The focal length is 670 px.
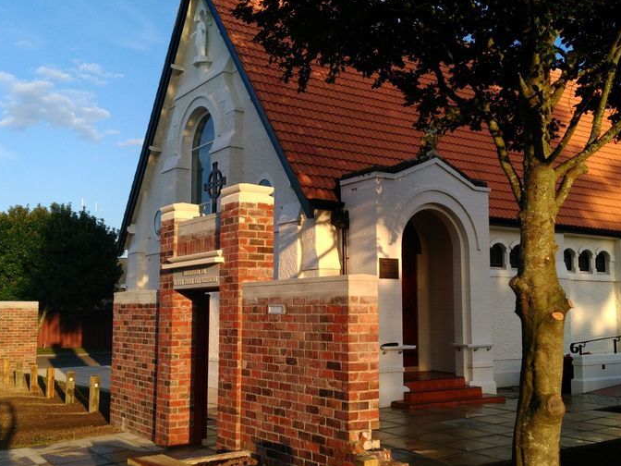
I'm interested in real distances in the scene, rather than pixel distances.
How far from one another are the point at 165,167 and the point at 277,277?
587 centimetres

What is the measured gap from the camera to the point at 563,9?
700 centimetres

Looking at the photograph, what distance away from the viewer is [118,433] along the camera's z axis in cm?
1082

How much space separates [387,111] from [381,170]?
4.20 meters

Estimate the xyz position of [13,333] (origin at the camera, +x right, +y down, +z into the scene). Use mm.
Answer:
(-8999, 3043, 20621)

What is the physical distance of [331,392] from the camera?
20.8 feet

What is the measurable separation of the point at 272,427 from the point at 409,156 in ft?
30.0

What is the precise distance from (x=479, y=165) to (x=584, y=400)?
637 cm

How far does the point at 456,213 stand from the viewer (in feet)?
45.1

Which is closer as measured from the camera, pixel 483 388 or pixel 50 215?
pixel 483 388

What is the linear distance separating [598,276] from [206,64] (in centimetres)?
1152

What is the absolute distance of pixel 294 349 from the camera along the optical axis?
6933mm

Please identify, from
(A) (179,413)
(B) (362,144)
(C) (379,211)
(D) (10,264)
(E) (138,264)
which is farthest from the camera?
(D) (10,264)

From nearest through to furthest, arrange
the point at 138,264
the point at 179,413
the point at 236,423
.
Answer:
the point at 236,423
the point at 179,413
the point at 138,264

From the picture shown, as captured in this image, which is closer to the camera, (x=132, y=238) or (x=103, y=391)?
(x=103, y=391)

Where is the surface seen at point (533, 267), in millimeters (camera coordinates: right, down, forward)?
(2345, 364, 6945)

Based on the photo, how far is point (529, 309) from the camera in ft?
22.5

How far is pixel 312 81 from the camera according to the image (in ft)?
52.1

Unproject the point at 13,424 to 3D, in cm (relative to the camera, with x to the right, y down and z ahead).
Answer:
(-497, 321, 1136)

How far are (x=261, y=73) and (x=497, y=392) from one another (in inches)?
344

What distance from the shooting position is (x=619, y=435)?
958 centimetres

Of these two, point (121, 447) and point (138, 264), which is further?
point (138, 264)

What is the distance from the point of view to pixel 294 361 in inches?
272
